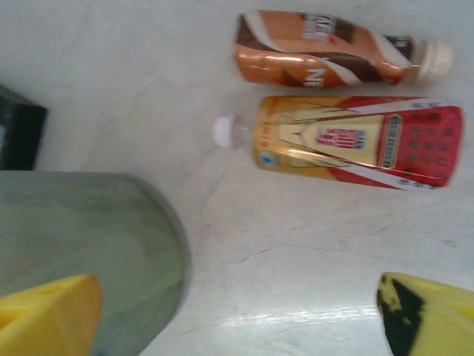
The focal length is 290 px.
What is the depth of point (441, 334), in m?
0.07
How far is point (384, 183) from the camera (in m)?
0.20
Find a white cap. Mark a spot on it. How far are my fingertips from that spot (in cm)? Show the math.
Where the fingertips would meet: at (238, 288), depth ≈ 9.3 cm
White cap: at (437, 62), depth ≈ 21.2 cm
Forward = object depth − fingertip depth = 21.2 − 9.3 = 11.9 cm
Right of the fingertips ≈ 14.8 cm
Down from the fingertips ≈ -12.0 cm
Straight-line distance = √(forward² + right² + down²) = √(11.9² + 14.8² + (-12.0)²) = 22.5 cm
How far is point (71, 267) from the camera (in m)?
0.21
